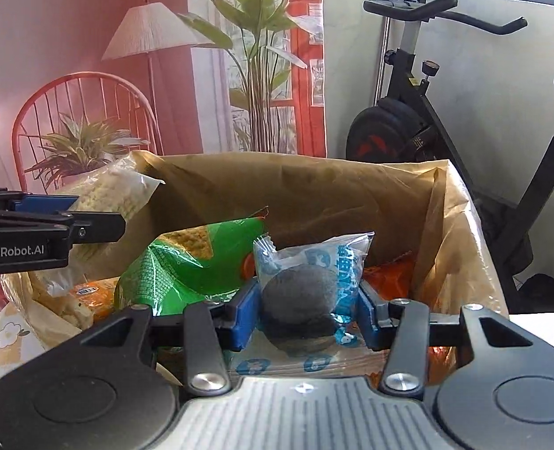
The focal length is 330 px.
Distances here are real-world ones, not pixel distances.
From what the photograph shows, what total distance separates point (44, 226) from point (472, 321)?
0.167 metres

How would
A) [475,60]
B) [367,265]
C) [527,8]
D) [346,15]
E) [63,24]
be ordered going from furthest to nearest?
[346,15] > [475,60] > [527,8] > [63,24] > [367,265]

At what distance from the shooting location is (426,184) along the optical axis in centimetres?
22.8

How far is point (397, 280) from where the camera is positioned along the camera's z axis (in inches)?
9.19

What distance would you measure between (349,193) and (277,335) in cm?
15.3

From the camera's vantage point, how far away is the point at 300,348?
124 mm

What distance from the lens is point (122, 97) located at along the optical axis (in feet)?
2.305

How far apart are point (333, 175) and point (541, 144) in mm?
962

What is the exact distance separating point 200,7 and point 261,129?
0.386 meters

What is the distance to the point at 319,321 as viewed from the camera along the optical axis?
124mm

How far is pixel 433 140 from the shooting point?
91.0 cm

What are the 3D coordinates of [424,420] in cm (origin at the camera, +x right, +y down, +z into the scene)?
(2.4, 3.4, 4.5)

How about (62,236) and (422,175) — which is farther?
(422,175)

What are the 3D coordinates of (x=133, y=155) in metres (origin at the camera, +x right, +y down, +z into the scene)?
(-0.150, -0.070, 0.316)

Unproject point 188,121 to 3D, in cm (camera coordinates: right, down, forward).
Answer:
(-23.4, -26.5, 81.3)

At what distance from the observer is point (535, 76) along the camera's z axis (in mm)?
706

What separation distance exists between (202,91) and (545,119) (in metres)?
1.018

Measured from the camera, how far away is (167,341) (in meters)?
0.088

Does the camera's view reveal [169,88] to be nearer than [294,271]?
No

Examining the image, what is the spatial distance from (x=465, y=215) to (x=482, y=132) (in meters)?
1.095

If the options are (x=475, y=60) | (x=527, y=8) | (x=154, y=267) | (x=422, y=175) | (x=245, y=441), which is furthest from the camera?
(x=475, y=60)

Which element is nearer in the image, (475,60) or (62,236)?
(62,236)

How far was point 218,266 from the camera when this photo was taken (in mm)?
202
